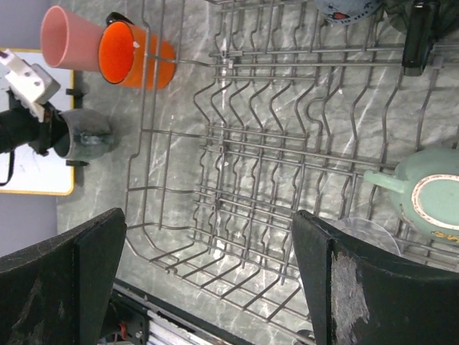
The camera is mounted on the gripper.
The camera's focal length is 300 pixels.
Since the orange mug near (122, 43) won't move, the mint mug near (423, 186) must go to the left in the image to meet it.
Pushing the orange mug near (122, 43) to the mint mug near (423, 186) moves it, in depth from the camera, closer
Sliding the orange mug near (122, 43) over to the mint mug near (423, 186) would move it in the image in this vertical direction: down.
